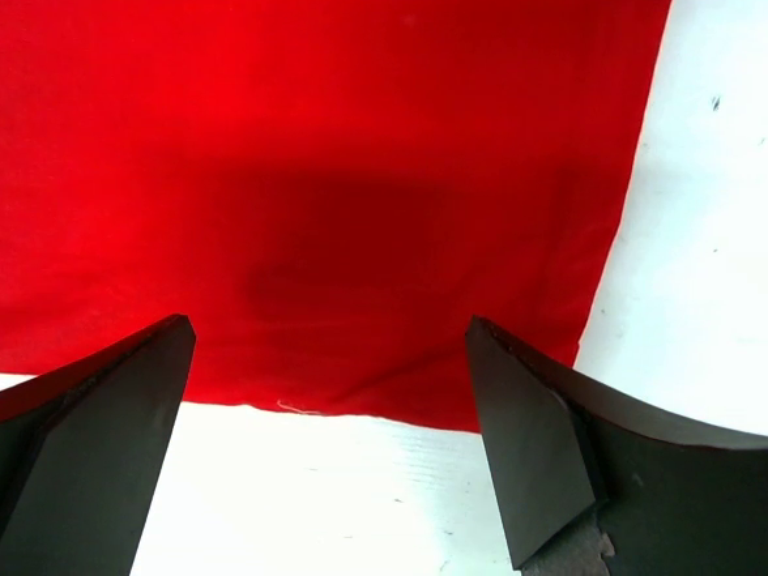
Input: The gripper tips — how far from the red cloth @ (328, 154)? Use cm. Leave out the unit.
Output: 5.0
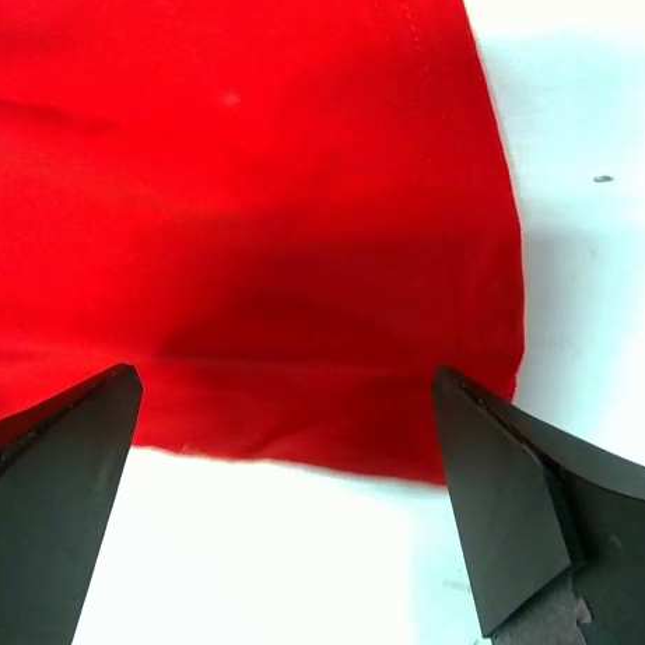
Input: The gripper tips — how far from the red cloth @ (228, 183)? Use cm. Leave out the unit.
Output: 5.5
